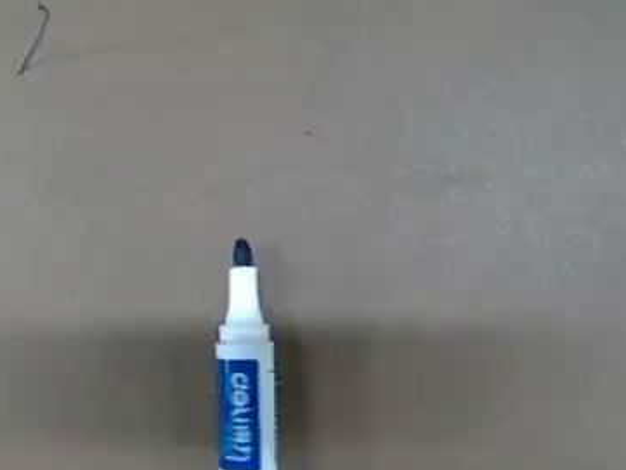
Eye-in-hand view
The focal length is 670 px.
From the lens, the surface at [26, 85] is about 7 in away.
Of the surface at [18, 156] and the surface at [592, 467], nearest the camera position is the surface at [592, 467].
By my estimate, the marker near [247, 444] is 6 in from the camera.
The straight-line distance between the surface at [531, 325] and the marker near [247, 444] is 3 in.
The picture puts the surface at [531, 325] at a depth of 7 in.
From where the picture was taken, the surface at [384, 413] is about 7 in away.
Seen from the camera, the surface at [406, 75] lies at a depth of 7 in.
